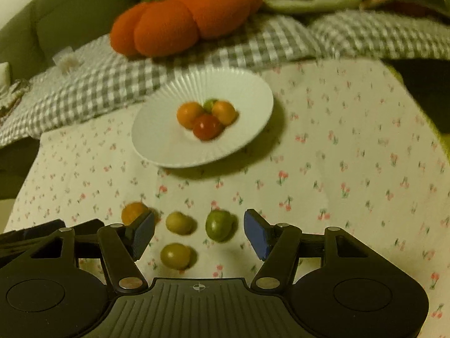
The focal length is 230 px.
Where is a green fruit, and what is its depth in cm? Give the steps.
Position in the image: (219, 221)
Edge pixels: (205, 221), (231, 229)
Span in the image = sqrt((231 - 205)**2 + (229 - 221)**2) = 27 px
True span ~ 2.7 cm
Depth = focal length * true span / span in the image = 230 * 2.7 / 27 = 23.0 cm
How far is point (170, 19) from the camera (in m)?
0.373
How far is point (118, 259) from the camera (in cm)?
6.9
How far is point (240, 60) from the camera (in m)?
0.401
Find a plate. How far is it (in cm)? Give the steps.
Position in the image: (160, 140)
Edge pixels: (131, 136), (272, 96)
Span in the image = sqrt((272 - 131)**2 + (136 - 96)**2) = 147 px
True span ~ 20.9 cm
Depth = focal length * true span / span in the image = 230 * 20.9 / 147 = 32.7 cm
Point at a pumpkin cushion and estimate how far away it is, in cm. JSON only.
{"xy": [165, 27], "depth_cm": 37.6}
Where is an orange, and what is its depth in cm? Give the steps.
Position in the image: (189, 110)
Edge pixels: (180, 124), (197, 102)
Span in the image = sqrt((197 - 180)**2 + (124 - 102)**2) = 28 px
True span ~ 4.1 cm
Depth = focal length * true span / span in the image = 230 * 4.1 / 28 = 33.7 cm
